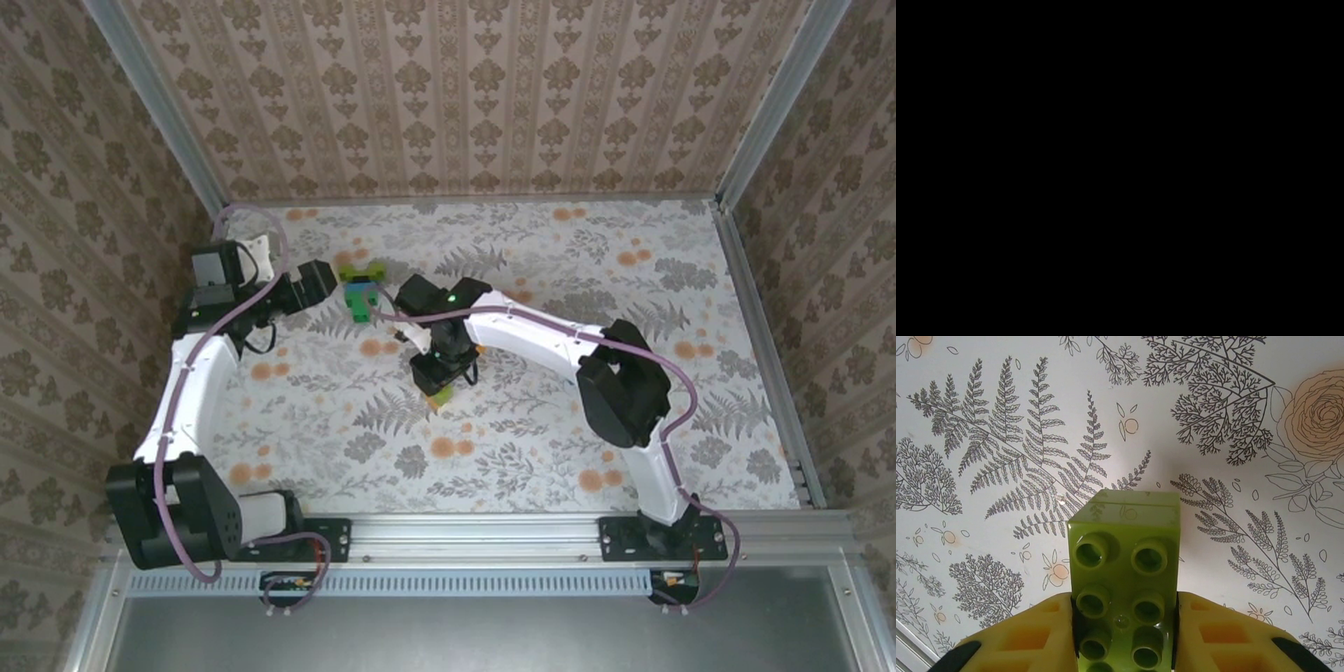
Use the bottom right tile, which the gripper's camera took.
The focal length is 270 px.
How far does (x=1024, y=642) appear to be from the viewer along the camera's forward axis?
7.2 cm

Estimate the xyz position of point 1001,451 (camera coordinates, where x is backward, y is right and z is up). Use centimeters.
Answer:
(-15.8, -7.0, 3.1)

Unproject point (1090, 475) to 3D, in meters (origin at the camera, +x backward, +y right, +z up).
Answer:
(-0.152, -0.018, 0.016)

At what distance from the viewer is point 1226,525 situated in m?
0.145

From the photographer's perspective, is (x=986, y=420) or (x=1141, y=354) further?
(x=986, y=420)

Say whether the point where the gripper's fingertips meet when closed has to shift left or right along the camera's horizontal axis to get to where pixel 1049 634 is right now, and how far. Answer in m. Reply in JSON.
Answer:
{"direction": "left", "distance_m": 0.019}

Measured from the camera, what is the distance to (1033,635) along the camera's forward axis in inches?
2.75

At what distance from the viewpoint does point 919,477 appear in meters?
0.175

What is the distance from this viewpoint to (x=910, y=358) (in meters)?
0.153

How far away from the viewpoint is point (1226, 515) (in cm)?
14.3

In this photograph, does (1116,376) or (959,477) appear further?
(959,477)

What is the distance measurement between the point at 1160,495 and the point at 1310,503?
0.084 m

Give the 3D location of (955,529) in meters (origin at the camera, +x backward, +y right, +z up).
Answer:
(-0.182, -0.112, -0.017)

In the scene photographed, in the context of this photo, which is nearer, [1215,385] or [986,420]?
[1215,385]

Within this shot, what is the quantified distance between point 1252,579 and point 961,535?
7.25 inches

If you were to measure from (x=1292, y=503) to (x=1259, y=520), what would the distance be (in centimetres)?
1.7

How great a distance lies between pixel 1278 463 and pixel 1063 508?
11.7cm

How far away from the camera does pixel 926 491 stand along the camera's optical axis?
0.177m

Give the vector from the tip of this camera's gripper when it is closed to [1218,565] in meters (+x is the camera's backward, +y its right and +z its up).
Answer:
(-0.059, 0.053, 0.001)

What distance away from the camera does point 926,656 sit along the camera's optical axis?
227mm

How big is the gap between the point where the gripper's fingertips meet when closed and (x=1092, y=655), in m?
0.018

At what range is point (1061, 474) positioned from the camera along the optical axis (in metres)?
0.155

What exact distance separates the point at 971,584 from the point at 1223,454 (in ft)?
0.613

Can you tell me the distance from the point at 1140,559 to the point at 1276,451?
96 mm

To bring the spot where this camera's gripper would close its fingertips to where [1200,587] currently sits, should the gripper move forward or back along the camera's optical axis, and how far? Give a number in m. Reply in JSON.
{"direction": "forward", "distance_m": 0.065}
